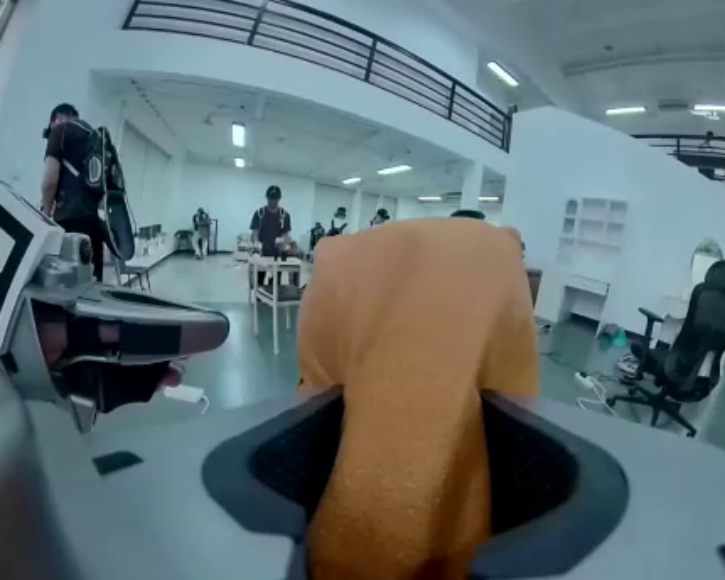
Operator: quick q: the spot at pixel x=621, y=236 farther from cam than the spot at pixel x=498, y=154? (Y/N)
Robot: N.
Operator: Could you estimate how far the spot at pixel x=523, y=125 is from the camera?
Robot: Around 3.47 m.
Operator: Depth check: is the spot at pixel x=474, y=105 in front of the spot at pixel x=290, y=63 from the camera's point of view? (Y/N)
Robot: N.
